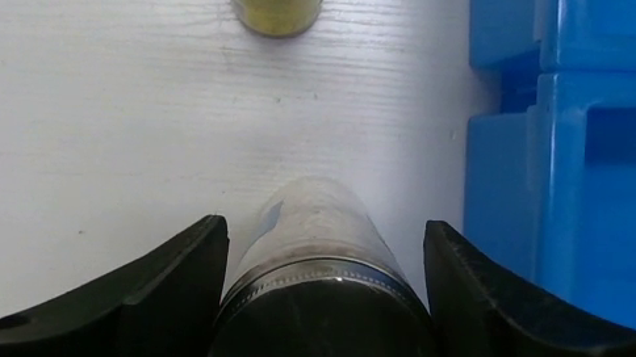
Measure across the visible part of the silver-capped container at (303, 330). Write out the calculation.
Actual size: about 4.3 cm
Opposite edges: (214, 330), (432, 330)
Size in the image = 432 - 214 = 218 px
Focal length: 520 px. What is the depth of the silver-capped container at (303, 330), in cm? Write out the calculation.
Distance from the camera = focal length * actual size / size in the image = 520 * 4.3 / 218 = 10.3 cm
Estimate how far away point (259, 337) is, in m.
0.100
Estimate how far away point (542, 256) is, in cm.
16.3
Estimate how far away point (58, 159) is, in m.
0.248
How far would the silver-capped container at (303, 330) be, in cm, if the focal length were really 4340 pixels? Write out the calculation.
Distance from the camera = focal length * actual size / size in the image = 4340 * 4.3 / 218 = 85.6 cm
